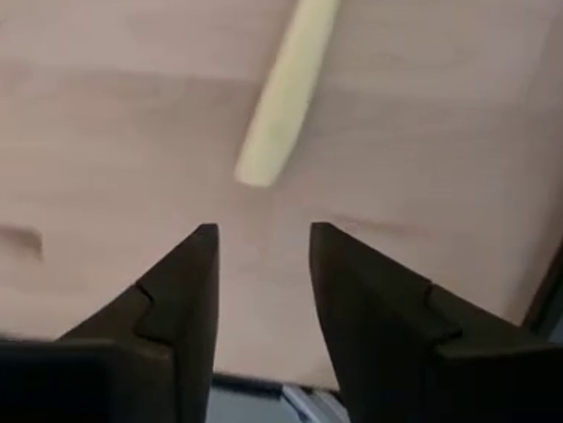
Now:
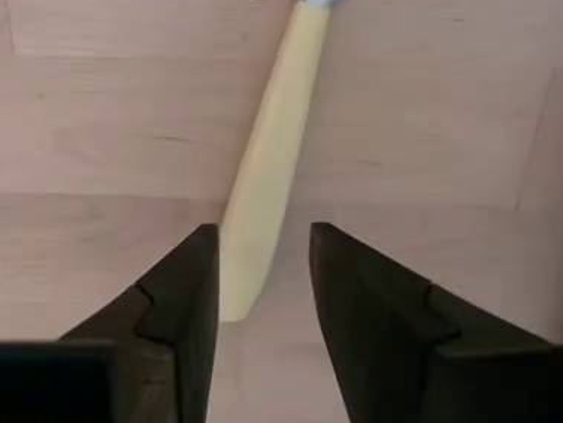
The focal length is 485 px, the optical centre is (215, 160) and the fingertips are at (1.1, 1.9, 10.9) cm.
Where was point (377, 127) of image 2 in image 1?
[402, 23]
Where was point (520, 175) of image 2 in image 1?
[533, 74]
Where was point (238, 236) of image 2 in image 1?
[265, 120]
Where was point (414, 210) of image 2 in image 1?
[428, 102]
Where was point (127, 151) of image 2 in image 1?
[184, 37]
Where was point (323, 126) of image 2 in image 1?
[352, 20]
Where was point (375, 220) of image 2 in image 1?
[392, 109]
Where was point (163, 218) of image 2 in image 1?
[209, 97]
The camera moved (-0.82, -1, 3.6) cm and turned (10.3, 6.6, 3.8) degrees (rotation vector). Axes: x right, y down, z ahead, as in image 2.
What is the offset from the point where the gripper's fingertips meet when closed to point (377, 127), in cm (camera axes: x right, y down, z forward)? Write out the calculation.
Match in image 1: (402, 23)
Lens distortion: small
Without the rotation = (402, 23) rotated by (-10.3, -6.6, -3.8) degrees = (329, 107)
Parallax in x = 329 − 377 = -48 px
Pixels from centre = 329 − 215 = 114 px
Depth = (focal length × move right − pixels from centre × move ahead) / parallax = (485 × (-0.82) − 114 × 3.6) / (-48) = (-397.7 − 410.4) / (-48) = -808.1 / (-48) = 16.8 cm
Right of the camera = (x − centre x) × depth / focal length = (377 − 215) × 16.8 / 485 = 5.6 cm
Down from the camera = (y − centre y) × depth / focal length = (127 − 160) × 16.8 / 485 = -1.1 cm
Offset = (right, down, depth) − fingertips = (5.6, -1.1, 16.8) − (1.1, 1.9, 10.9) = (4.5, -3.0, 5.9) cm
If I closed now, would that point be between the fingertips? no
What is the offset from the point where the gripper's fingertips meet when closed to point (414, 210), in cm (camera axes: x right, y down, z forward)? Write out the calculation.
Match in image 1: (428, 102)
Lens distortion: small
Without the rotation = (428, 102) rotated by (-10.3, -6.6, -3.8) degrees = (362, 179)
Parallax in x = 362 − 414 = -52 px
Pixels from centre = 362 − 215 = 147 px
Depth = (focal length × move right − pixels from centre × move ahead) / parallax = (485 × (-0.82) − 147 × 3.6) / (-52) = (-397.7 − 529.2) / (-52) = -926.9 / (-52) = 17.8 cm
Right of the camera = (x − centre x) × depth / focal length = (414 − 215) × 17.8 / 485 = 7.3 cm
Down from the camera = (y − centre y) × depth / focal length = (210 − 160) × 17.8 / 485 = 1.8 cm
Offset = (right, down, depth) − fingertips = (7.3, 1.8, 17.8) − (1.1, 1.9, 10.9) = (6.2, -0.1, 6.9) cm
If I closed now, would that point be between the fingertips? no
